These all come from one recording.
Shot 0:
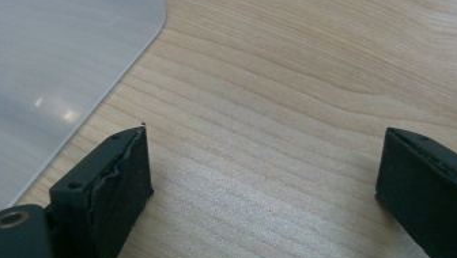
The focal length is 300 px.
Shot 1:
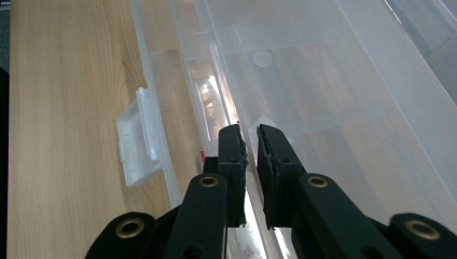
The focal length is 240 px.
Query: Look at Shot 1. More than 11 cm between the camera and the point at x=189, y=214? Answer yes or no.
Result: no
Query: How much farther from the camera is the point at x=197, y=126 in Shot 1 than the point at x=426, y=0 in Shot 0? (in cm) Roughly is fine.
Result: 14 cm
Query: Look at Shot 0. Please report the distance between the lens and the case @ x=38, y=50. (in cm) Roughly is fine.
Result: 13 cm
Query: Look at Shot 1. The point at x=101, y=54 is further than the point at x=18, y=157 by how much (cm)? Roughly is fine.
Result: 7 cm
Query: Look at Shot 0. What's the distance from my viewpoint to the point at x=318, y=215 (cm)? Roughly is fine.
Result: 10 cm
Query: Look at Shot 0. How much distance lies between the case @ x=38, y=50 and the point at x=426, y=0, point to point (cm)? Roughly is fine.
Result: 19 cm
